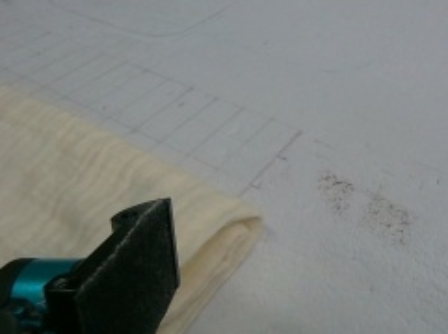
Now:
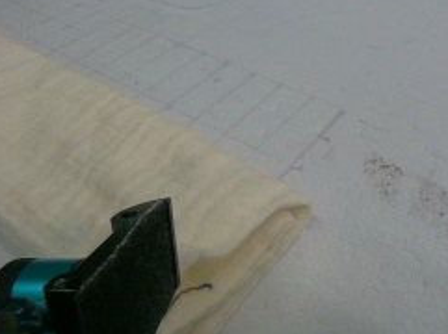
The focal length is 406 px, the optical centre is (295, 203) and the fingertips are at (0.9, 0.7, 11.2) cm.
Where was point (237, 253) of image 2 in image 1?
[193, 264]
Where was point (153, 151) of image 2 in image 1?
[113, 177]
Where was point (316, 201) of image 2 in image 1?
[273, 216]
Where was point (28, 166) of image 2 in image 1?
out of view
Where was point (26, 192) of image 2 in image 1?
out of view
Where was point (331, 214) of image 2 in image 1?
[287, 228]
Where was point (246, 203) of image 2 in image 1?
[199, 218]
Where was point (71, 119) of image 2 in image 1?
[34, 149]
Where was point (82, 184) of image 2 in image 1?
[49, 214]
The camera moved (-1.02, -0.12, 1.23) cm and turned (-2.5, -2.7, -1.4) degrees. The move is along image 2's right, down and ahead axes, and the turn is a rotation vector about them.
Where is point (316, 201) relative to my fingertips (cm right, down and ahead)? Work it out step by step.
Match in image 1: (273, 216)
Lens distortion: small
Corrected for the turn = (273, 216) rotated by (2.5, 2.7, 1.4) degrees = (292, 198)
Parallax in x = 292 − 316 = -24 px
Pixels from centre = 292 − 295 = -3 px
Depth = (focal length × move right − pixels from centre × move ahead) / parallax = (406 × (-1.02) − (-3) × 1.23) / (-24) = (-414.12 − (-3.69)) / (-24) = -410.43 / (-24) = 17.1 cm
Right of the camera = (x − centre x) × depth / focal length = (316 − 295) × 17.1 / 406 = 0.9 cm
Down from the camera = (y − centre y) × depth / focal length = (201 − 203) × 17.1 / 406 = -0.1 cm
From the fingertips = (right, down, depth) − fingertips = (0.9, -0.1, 17.1) − (0.9, 0.7, 11.2) = (0.0, -0.8, 5.9) cm
Between the fingers? no
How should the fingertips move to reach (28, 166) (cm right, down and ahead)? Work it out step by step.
Match in image 1: out of view, so can't triangulate
Depth ≈ 15.9 cm
Right of the camera = (x − centre x) × depth / focal length = (28 − 295) × 15.9 / 406 = -10.5 cm
Down from the camera = (y − centre y) × depth / focal length = (166 − 203) × 15.9 / 406 = -1.4 cm
From the fingertips = (right, down, depth) − fingertips = (-10.5, -1.4, 15.9) − (0.9, 0.7, 11.2) = (-11.4, -2.1, 4.7) cm
Between the fingers? no
